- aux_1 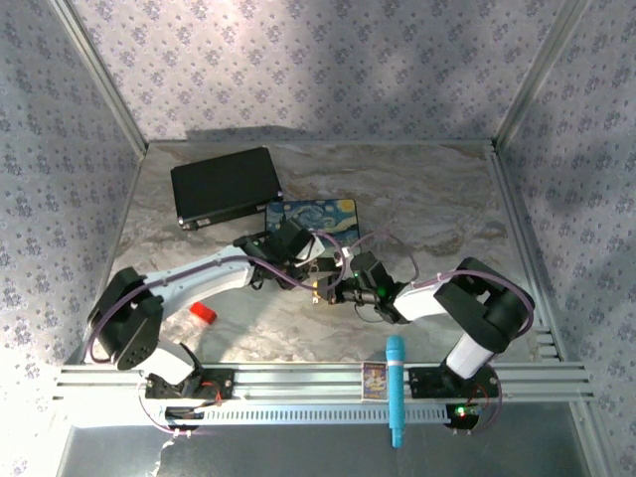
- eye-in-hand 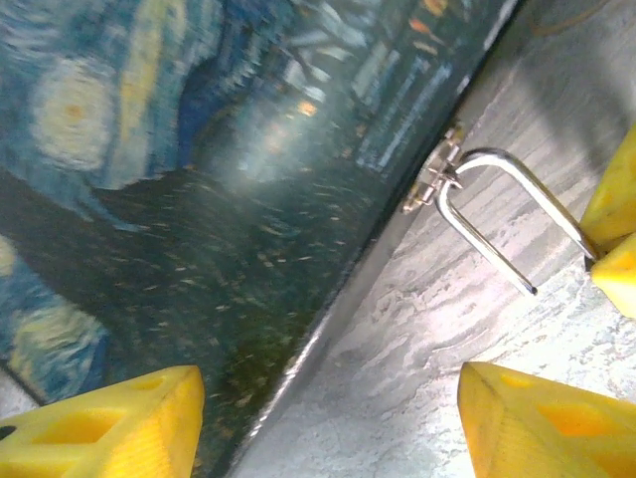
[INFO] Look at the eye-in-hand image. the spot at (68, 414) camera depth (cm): 7
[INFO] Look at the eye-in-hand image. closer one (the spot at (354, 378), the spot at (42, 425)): spot at (42, 425)
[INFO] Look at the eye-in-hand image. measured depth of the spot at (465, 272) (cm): 16
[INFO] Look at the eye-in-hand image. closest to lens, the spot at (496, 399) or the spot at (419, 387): spot at (496, 399)
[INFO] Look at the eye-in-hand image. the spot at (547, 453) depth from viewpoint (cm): 6
